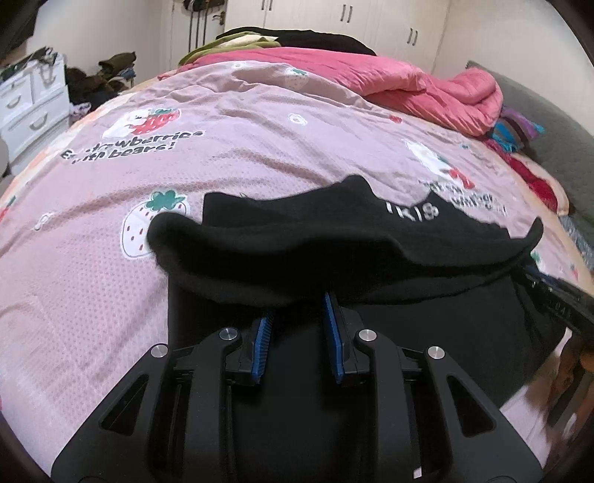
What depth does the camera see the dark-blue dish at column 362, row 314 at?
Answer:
I don't see any dark-blue dish in this image.
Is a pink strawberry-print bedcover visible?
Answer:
Yes
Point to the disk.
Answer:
No disk in view, so I can't say.
